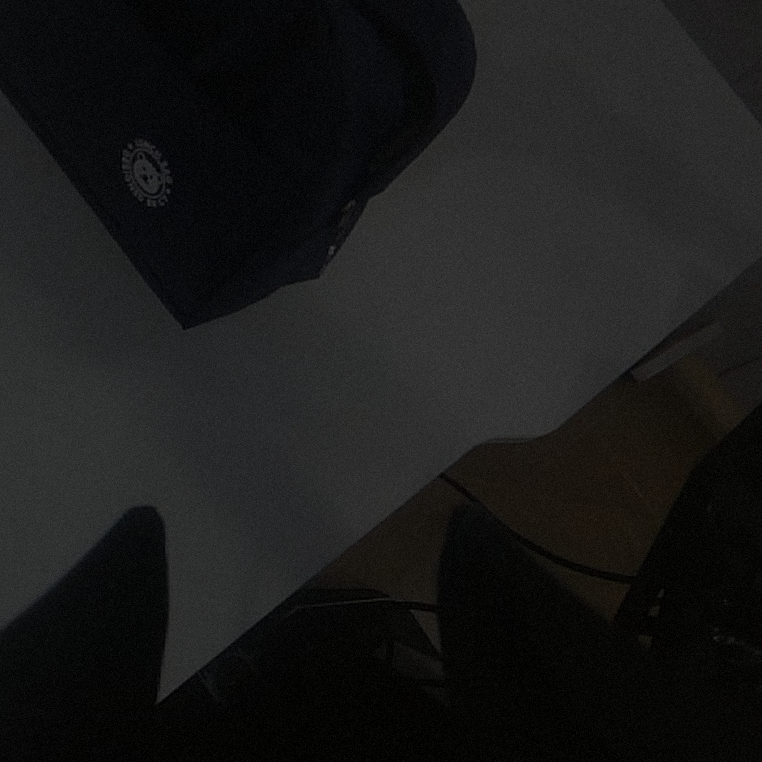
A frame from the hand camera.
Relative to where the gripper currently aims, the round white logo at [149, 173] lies 0.08 metres to the left and 0.02 metres up.
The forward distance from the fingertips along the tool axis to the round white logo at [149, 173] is 0.33 metres.
